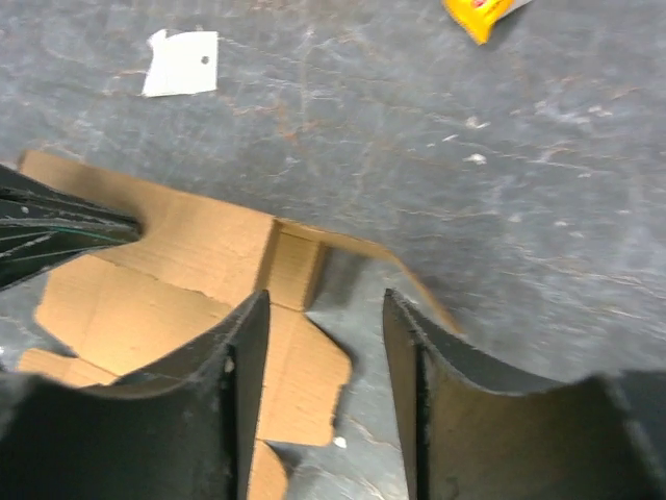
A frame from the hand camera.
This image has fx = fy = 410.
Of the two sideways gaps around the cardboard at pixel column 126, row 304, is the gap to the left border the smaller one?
yes
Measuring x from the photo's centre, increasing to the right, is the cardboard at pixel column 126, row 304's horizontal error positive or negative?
negative
